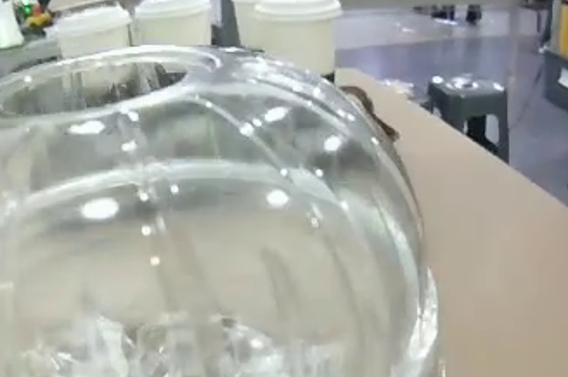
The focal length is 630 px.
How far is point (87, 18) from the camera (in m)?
0.656
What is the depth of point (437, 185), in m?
0.607
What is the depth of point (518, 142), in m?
2.776
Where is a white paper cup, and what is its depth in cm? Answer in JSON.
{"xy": [295, 19], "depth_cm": 58.0}
